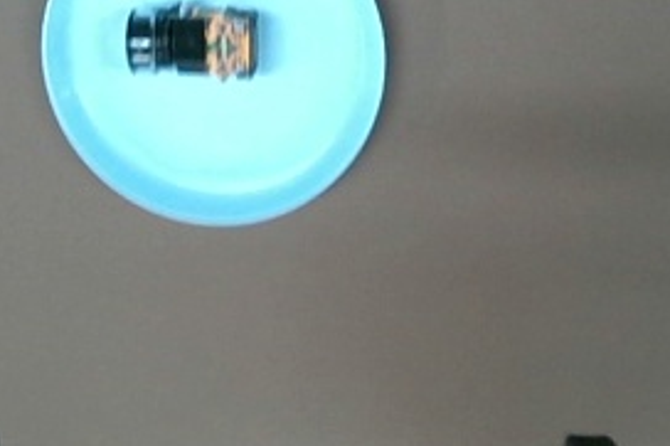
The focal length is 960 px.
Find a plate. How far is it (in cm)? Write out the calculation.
Location: (92, 139)
Opposite edges: (40, 54), (385, 54)
Apparent span = 385 - 40 = 345 px
Actual span ≈ 18.6 cm
Distance = focal length × actual span / apparent span = 960 × 18.6 / 345 = 51.8 cm
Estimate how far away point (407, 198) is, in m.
0.55
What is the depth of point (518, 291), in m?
0.56
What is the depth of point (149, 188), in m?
0.54
